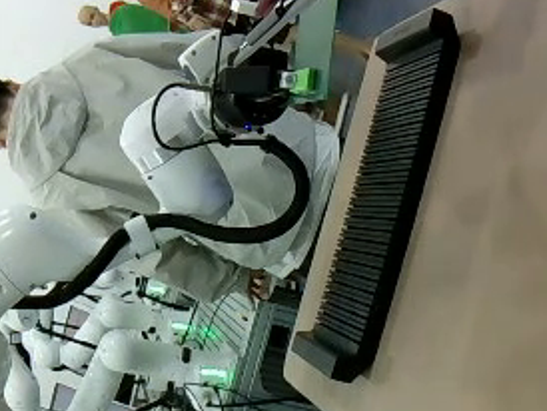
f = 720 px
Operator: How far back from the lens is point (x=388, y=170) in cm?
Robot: 93.5 cm
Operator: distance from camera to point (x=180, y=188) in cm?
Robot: 91.0 cm
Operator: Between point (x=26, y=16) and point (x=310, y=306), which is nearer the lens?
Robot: point (x=310, y=306)
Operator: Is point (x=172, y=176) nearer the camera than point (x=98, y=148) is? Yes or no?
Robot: yes
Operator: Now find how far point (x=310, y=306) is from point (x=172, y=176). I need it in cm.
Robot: 33.1 cm
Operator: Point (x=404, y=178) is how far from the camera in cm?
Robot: 88.0 cm
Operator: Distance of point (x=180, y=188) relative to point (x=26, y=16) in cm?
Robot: 428.2 cm
